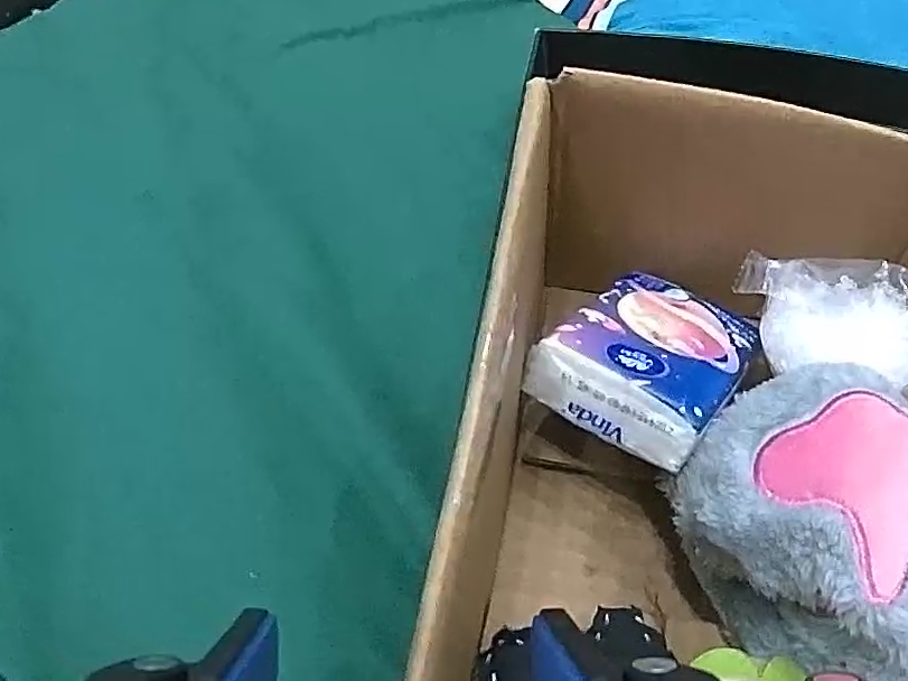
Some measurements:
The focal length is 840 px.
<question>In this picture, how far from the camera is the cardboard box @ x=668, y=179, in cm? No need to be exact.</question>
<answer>Approx. 21 centimetres</answer>
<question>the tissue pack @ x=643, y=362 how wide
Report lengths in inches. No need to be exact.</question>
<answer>Approx. 2 inches</answer>
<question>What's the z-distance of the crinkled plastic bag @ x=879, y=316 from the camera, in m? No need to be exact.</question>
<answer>Approx. 0.19 metres</answer>
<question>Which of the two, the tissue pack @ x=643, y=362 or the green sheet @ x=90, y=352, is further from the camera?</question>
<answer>The green sheet</answer>
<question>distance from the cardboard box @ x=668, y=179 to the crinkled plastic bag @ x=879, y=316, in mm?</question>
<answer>Approx. 67 millimetres</answer>
